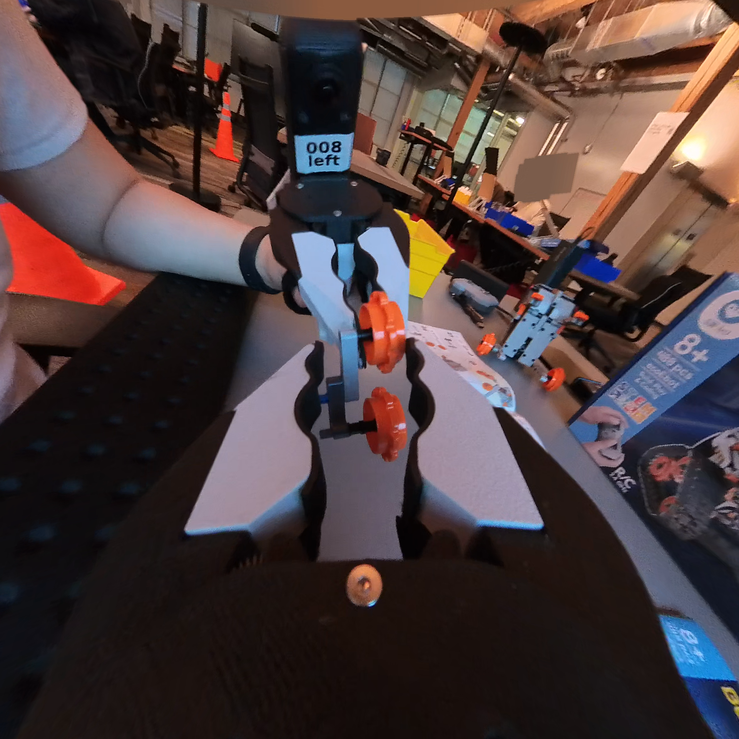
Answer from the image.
[request] Between the spot at pixel [665, 475] and the small grey assembly at [348, 370], what's closest to the camera?
[reply] small grey assembly at [348, 370]
[request] distance camera the spot at pixel [361, 465]
In mm, please. Number only.
[reply] 250
[request] I need to know: is the spot at pixel [49, 637] nearer the camera than the spot at pixel [504, 35] is? Yes or no?
[reply] Yes.
[request] Please tell me the depth of the spot at pixel [128, 90] as seen from the camera. In mm, please. Number only.
[reply] 2398
[request] What's the range from the camera to the spot at pixel [253, 228] (mm)? Number only.
[reply] 308
[request] Tell me the distance between the camera and the spot at pixel [590, 402]. In mm, please. Number only.
[reply] 391
